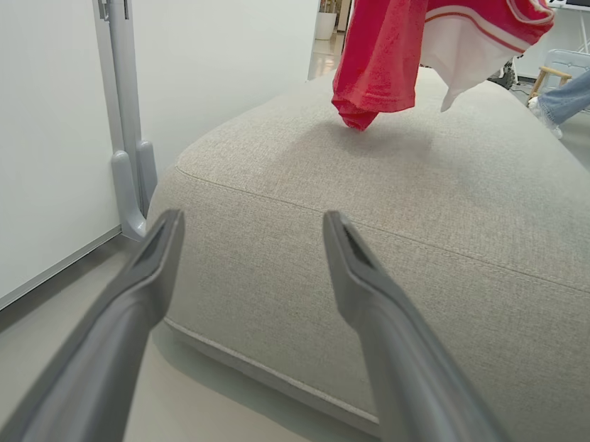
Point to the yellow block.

No yellow block in view, so I can't say.

